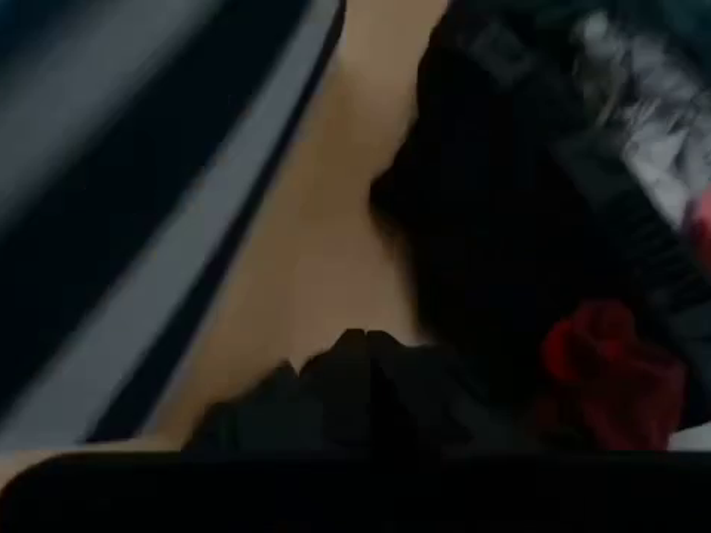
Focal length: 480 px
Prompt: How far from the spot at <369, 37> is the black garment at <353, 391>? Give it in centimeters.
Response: 41.5 centimeters or so.

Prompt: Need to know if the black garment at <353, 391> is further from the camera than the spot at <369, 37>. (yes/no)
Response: no

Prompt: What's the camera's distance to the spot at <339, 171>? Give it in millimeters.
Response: It's roughly 367 millimeters from the lens.

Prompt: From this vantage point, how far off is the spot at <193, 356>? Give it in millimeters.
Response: Around 301 millimeters.

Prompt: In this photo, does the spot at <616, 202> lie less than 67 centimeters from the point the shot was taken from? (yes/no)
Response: yes

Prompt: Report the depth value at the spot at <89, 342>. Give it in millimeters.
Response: 162 millimeters.

